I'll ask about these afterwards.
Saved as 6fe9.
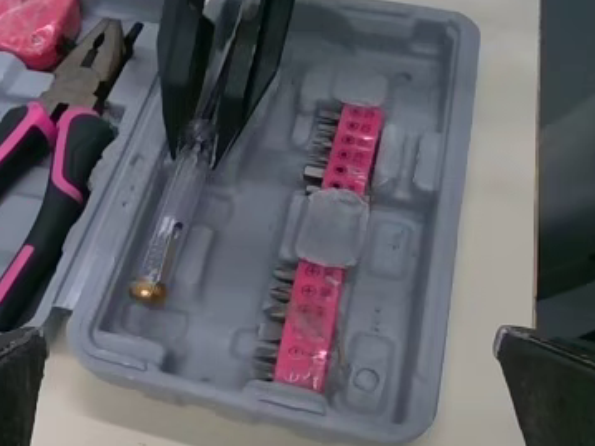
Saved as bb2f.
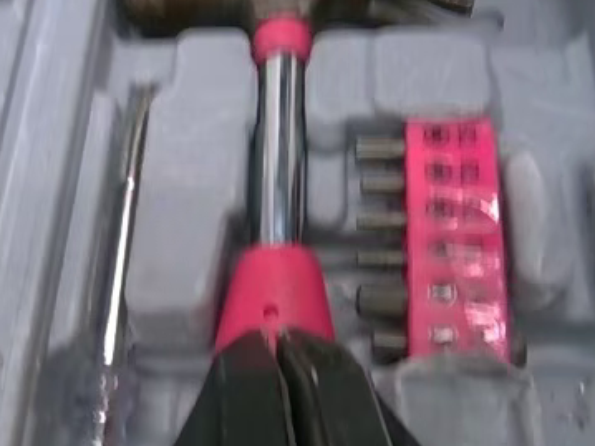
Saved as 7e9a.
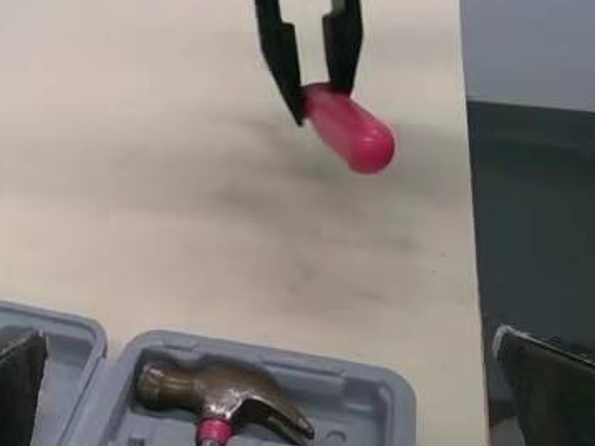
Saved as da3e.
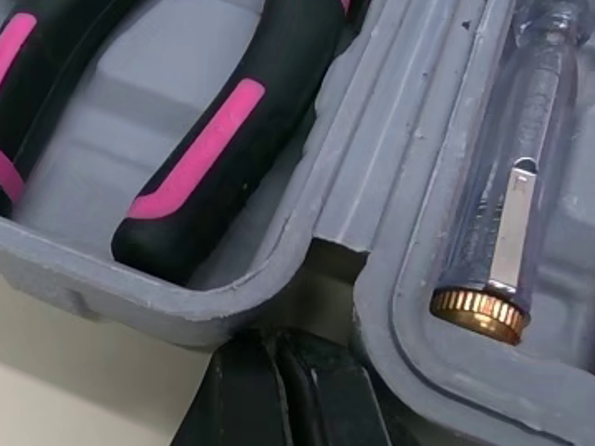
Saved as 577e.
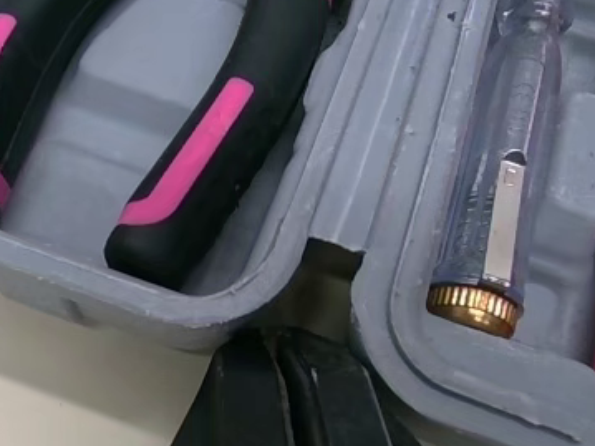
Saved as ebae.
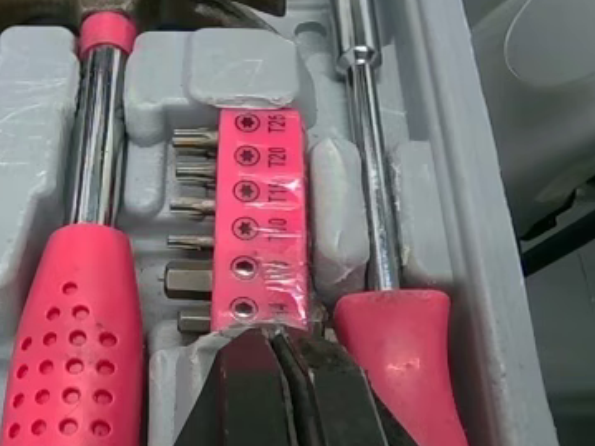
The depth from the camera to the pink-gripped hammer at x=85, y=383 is 9.2 cm.
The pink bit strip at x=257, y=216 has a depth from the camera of 11.3 cm.
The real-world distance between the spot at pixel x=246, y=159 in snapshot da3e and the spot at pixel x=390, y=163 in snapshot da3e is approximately 2.0 cm.
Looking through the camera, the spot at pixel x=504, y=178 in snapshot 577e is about 10.2 cm away.
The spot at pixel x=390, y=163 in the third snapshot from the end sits 9.4 cm from the camera.
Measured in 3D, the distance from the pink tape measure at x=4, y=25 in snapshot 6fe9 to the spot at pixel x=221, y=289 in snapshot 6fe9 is 16.1 cm.
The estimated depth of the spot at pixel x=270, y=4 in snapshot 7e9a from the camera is 33.4 cm.
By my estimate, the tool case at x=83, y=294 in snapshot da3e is 8.5 cm from the camera.
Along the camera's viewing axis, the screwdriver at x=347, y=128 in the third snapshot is 31.9 cm out.
